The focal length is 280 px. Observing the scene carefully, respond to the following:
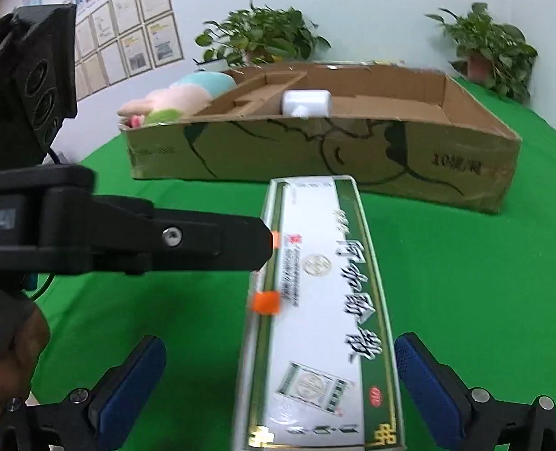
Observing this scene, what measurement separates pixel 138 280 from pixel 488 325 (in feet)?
0.78

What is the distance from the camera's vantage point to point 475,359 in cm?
10.7

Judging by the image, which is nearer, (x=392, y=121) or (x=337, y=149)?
(x=392, y=121)

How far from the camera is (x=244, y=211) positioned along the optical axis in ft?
0.74

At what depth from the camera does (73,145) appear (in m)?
2.07

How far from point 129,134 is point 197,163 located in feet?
0.30

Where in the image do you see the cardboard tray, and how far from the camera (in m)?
(322, 155), 0.222 m

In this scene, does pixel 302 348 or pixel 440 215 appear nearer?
pixel 302 348

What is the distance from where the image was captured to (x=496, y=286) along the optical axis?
139mm

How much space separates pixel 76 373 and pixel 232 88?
35.5 centimetres

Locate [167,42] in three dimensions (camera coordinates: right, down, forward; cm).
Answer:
(-63.4, -109.5, 126.6)

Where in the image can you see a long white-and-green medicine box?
(318, 326)

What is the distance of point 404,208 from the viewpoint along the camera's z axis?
0.690 ft

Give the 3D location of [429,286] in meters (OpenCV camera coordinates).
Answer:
(0.093, 0.036, 0.149)

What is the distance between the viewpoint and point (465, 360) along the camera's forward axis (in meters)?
0.11

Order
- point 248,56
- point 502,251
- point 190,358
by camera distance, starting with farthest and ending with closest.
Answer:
point 248,56
point 502,251
point 190,358

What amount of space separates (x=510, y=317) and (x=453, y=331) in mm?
48

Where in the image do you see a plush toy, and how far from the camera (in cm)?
[179, 97], 27.0 cm

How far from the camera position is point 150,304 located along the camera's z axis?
0.16m

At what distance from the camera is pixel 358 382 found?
0.266ft
